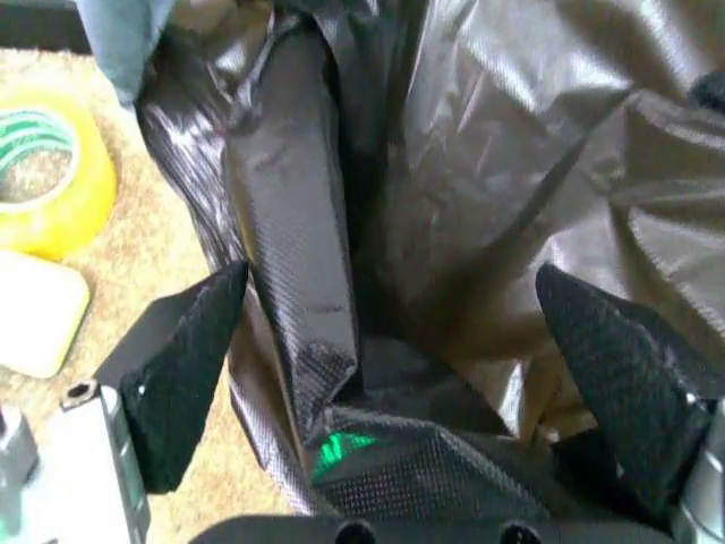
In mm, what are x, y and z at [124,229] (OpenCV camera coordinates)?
(-235, -32, 362)

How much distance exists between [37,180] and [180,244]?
13.9 cm

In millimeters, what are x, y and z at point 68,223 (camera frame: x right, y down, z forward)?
(-269, -34, 334)

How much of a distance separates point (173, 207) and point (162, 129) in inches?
9.91

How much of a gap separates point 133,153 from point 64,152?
6.0 centimetres

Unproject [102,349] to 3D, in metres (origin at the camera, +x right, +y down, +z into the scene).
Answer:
(-0.230, 0.051, 0.324)

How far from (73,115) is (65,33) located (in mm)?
82

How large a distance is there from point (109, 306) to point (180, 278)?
0.208ft

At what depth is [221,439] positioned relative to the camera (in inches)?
12.88

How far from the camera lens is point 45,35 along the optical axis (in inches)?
14.69

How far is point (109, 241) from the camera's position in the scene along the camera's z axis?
35.5cm

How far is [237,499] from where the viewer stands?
1.023 ft

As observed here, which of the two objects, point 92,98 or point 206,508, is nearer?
point 206,508

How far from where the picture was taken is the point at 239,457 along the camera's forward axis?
0.324 m

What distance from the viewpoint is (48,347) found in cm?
30.4

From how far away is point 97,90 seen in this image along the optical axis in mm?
394

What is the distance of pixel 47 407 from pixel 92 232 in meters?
0.124

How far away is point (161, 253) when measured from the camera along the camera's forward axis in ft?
1.188

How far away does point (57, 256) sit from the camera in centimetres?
34.1
